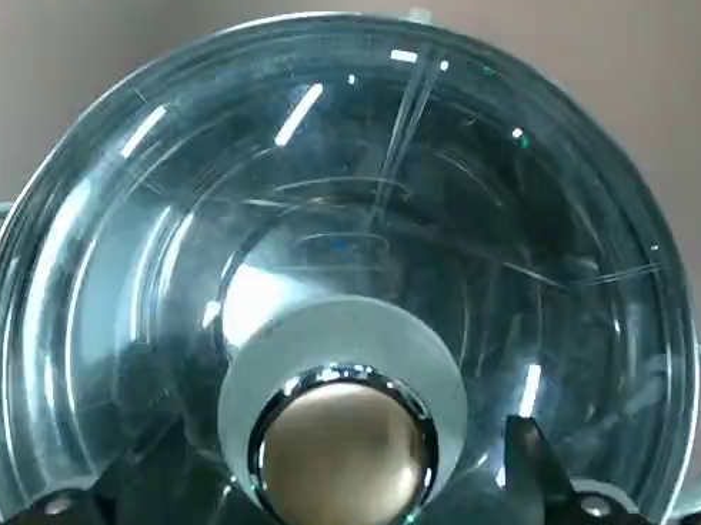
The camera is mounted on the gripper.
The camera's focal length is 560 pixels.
(1) Find the true width of the round metal knob. Answer in millimeters. Reply in plain English.
Solution: Looks like 38 mm.
